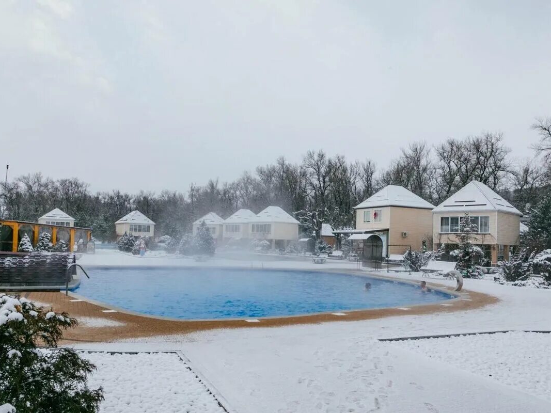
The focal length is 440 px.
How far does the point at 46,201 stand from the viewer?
66851 millimetres

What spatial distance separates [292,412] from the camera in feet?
15.1

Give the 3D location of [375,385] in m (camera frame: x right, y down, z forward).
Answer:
(1.22, 2.19, 5.46)

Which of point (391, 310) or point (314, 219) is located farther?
point (314, 219)

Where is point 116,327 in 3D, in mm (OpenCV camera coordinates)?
(-3096, 2365, 8536)

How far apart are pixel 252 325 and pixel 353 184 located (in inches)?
2137

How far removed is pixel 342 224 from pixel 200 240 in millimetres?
24707

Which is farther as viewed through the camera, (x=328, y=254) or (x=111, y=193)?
(x=111, y=193)

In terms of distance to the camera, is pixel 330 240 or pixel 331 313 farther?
pixel 330 240

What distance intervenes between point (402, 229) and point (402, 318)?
27270 millimetres

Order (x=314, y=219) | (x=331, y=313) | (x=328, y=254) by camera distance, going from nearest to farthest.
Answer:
1. (x=331, y=313)
2. (x=328, y=254)
3. (x=314, y=219)

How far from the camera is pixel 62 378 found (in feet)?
10.5

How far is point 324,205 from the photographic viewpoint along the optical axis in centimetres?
5985

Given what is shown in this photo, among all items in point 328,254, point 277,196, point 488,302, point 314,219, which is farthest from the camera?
point 277,196

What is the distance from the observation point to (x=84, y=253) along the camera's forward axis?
32617 millimetres

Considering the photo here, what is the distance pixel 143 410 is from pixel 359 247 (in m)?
38.4

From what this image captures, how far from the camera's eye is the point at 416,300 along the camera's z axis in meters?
16.0

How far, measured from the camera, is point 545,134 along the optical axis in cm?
3776

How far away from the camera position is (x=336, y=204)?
6021 cm

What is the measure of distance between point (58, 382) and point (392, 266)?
28.0 metres

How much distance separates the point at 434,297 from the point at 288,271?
10.7 meters

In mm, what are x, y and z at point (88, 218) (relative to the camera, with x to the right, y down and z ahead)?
(-25686, 1665, 59787)

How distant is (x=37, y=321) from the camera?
333 cm
